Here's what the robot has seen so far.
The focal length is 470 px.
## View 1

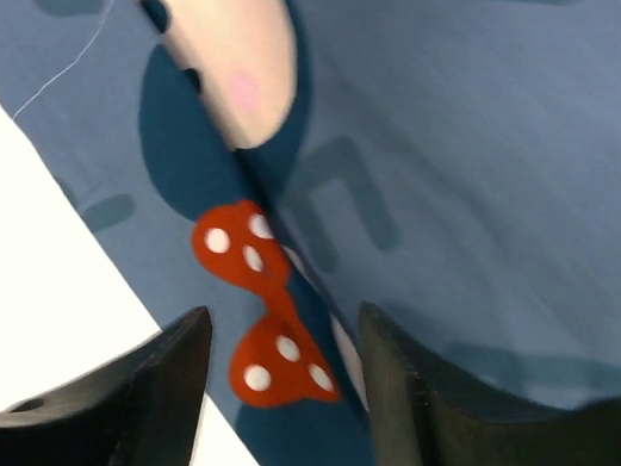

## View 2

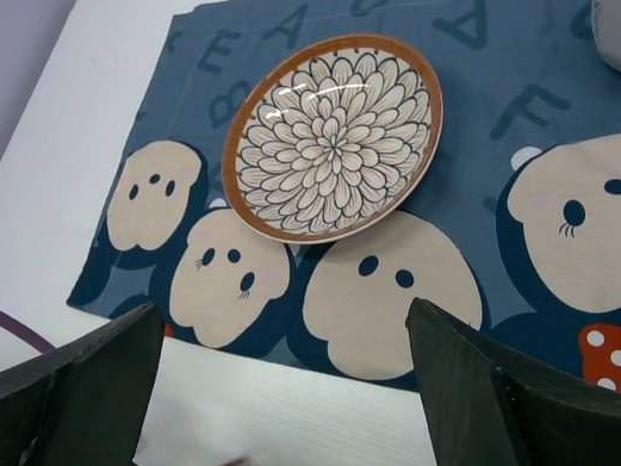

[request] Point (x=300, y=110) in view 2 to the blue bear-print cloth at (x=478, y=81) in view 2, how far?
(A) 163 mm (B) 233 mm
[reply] A
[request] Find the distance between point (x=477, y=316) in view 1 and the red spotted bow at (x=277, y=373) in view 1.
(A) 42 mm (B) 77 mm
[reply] B
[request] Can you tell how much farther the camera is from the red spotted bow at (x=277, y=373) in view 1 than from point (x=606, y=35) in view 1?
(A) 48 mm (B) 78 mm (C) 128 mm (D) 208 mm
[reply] A
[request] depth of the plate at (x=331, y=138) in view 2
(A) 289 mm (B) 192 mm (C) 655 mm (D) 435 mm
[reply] D
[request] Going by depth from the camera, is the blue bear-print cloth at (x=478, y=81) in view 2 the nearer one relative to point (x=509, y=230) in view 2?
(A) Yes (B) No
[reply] B
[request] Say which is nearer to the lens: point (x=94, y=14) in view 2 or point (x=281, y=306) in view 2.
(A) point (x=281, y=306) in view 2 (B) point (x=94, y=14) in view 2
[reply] A
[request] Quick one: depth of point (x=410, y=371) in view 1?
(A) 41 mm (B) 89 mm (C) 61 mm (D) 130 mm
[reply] B
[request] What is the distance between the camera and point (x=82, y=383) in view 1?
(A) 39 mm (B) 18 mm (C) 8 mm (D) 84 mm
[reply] D
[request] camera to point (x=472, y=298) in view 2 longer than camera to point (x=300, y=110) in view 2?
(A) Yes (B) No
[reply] B
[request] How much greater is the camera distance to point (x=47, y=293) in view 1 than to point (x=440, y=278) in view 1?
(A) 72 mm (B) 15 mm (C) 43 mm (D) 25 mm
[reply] A
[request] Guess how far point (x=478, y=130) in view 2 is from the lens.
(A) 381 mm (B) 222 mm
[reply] A
